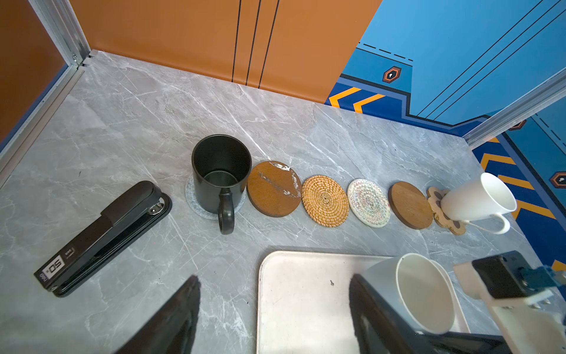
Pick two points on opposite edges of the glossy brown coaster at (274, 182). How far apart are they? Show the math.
Real size ≈ 10.8 cm
Edge pixels: (274, 161), (274, 216)
Size in pixels = 216 - 161 = 55 px
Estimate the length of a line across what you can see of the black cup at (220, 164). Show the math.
Real size ≈ 11.7 cm
Edge pixels: (207, 211), (229, 135)
Size in pixels = √((229 - 207)² + (211 - 135)²) = 79 px
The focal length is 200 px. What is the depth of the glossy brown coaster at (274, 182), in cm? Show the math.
Depth = focal length × real size / size in pixels = 200 × 10.8 / 55 = 39.3 cm
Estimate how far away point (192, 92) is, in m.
0.452
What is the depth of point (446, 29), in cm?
44.8
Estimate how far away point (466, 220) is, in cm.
45.1
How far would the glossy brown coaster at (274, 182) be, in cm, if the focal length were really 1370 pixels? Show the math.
Depth = focal length × real size / size in pixels = 1370 × 10.8 / 55 = 269.0 cm
